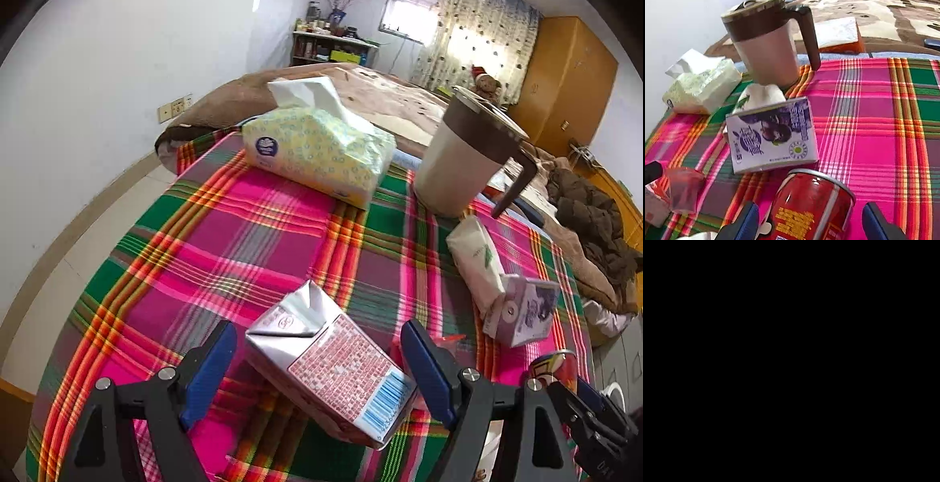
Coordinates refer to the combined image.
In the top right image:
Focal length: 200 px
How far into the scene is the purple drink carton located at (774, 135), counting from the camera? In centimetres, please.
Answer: Looks like 15.2 cm.
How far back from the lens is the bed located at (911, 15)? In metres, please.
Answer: It's about 0.709 m away.
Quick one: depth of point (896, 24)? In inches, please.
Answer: 23.6 in.
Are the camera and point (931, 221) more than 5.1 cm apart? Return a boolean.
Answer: True
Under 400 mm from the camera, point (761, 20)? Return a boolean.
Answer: True
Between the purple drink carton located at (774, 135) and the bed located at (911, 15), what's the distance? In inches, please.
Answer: About 36.4 in.
